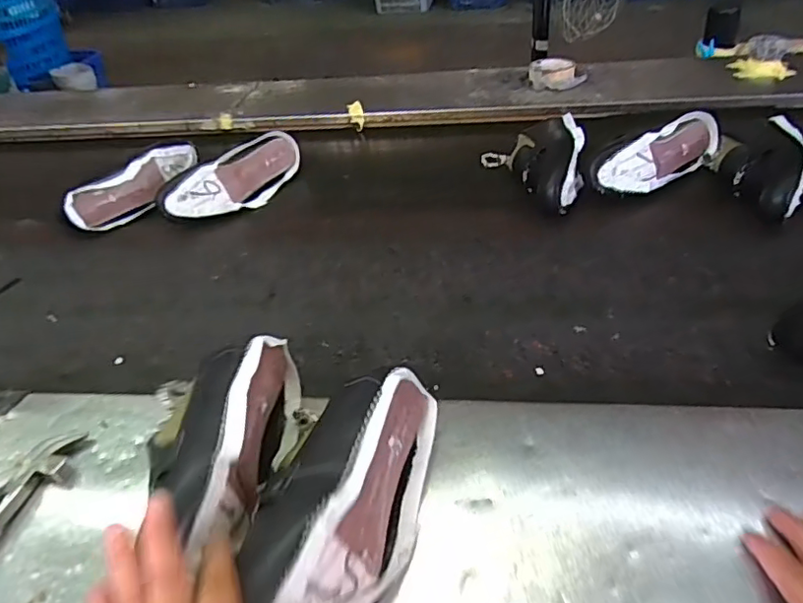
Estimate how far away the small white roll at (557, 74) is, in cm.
108.7
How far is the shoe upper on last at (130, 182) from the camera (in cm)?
92.1
